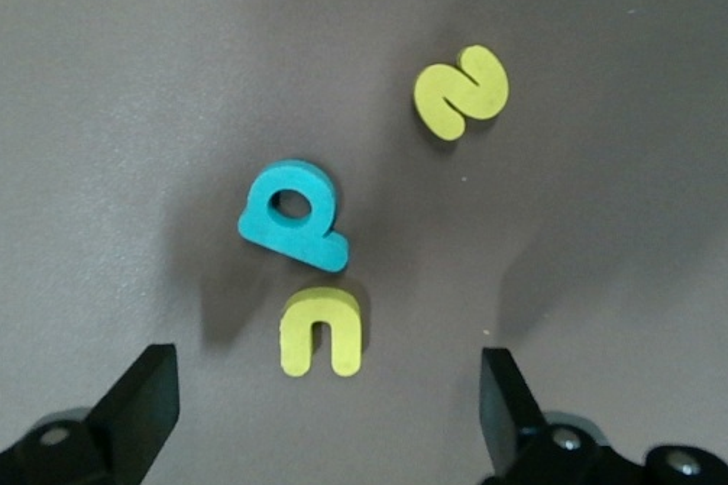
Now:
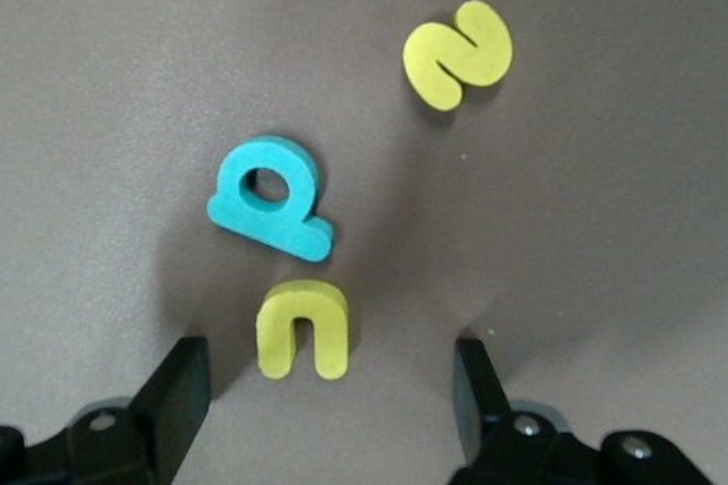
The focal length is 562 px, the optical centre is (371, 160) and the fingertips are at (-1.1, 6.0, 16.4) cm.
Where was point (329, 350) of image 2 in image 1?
[345, 350]
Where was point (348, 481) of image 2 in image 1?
[358, 467]
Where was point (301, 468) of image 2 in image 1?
[316, 456]
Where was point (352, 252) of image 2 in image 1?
[364, 261]
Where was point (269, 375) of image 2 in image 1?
[290, 373]
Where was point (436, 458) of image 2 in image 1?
[436, 445]
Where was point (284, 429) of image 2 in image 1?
[301, 421]
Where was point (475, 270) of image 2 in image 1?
[476, 278]
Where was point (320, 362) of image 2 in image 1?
[336, 361]
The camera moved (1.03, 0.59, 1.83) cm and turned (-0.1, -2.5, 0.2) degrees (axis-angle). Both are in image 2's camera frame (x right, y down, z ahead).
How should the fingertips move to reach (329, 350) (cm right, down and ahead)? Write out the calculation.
Match in image 1: (345, 350)
Lens distortion: small
Without the rotation = (345, 350) rotated by (0.1, 2.5, -0.2) degrees = (370, 349)
Parallax in x = 370 - 329 = 41 px
Pixels from centre = 370 - 371 = -1 px
Depth = (focal length × move right - pixels from centre × move ahead) / parallax = (562 × 1.03 - (-1) × 1.83) / 41 = (578.86 - (-1.83)) / 41 = 580.69 / 41 = 14.2 cm
Right of the camera = (x - centre x) × depth / focal length = (329 - 371) × 14.2 / 562 = -1.1 cm
Down from the camera = (y - centre y) × depth / focal length = (350 - 160) × 14.2 / 562 = 4.8 cm
Offset = (right, down, depth) - fingertips = (-1.1, 4.8, 14.2) - (-1.1, 6.0, 16.4) = (0.0, -1.2, -2.2) cm
Between the fingers? maybe
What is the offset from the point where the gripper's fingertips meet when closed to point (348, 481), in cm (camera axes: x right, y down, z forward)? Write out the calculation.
Match in image 1: (358, 467)
Lens distortion: small
Without the rotation = (358, 467) rotated by (0.1, 2.5, -0.2) degrees = (384, 466)
Parallax in x = 384 - 348 = 36 px
Pixels from centre = 384 - 371 = 13 px
Depth = (focal length × move right - pixels from centre × move ahead) / parallax = (562 × 1.03 - 13 × 1.83) / 36 = (578.86 - 23.79) / 36 = 555.07 / 36 = 15.4 cm
Right of the camera = (x - centre x) × depth / focal length = (348 - 371) × 15.4 / 562 = -0.6 cm
Down from the camera = (y - centre y) × depth / focal length = (481 - 160) × 15.4 / 562 = 8.8 cm
Offset = (right, down, depth) - fingertips = (-0.6, 8.8, 15.4) - (-1.1, 6.0, 16.4) = (0.5, 2.8, -1.0) cm
Between the fingers? no
